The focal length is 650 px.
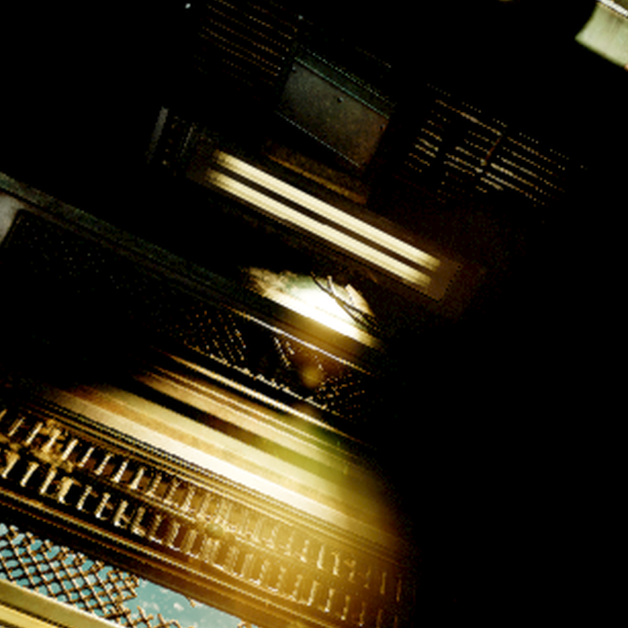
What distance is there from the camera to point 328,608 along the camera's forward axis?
2.71 metres

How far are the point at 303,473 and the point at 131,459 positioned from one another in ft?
2.85

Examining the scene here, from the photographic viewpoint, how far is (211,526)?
279cm

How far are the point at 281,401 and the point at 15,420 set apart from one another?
129 cm

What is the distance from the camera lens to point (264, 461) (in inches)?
127

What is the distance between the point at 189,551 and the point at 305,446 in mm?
936

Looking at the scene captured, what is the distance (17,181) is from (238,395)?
1548 millimetres

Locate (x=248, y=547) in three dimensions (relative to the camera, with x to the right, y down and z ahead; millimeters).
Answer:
(-294, 1046, 2783)

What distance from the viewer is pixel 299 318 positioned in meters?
3.51

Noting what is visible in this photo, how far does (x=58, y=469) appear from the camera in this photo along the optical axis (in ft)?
8.89

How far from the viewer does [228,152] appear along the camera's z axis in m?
3.91

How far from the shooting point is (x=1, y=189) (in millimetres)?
3379

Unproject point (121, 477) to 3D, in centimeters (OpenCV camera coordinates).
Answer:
(-86, 74, 283)

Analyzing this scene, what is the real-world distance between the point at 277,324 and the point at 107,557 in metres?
1.47

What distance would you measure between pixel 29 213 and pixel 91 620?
2057mm

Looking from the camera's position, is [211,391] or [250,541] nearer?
[250,541]

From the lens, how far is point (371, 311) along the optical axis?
12.2ft

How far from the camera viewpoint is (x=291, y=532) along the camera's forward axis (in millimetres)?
2931

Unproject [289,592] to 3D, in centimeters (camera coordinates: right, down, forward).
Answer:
(-11, 123, 272)
